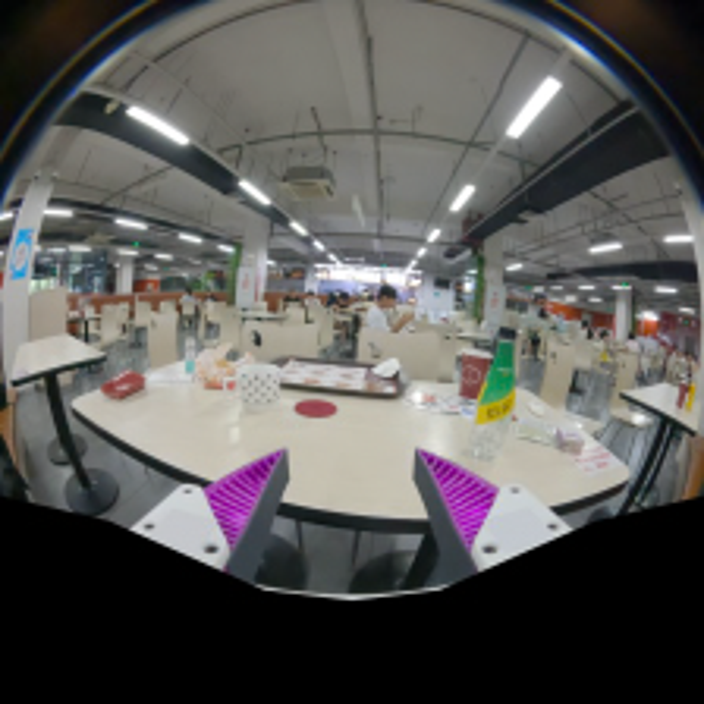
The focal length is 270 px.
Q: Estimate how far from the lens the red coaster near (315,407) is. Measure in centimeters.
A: 57.2 centimeters.
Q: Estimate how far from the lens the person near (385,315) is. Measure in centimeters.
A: 301.9 centimeters.
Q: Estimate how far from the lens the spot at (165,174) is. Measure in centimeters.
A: 345.3 centimeters.
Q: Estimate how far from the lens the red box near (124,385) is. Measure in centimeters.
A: 46.2 centimeters.
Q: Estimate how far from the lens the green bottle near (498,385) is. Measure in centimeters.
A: 33.8 centimeters.
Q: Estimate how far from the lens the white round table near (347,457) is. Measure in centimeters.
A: 38.5 centimeters.
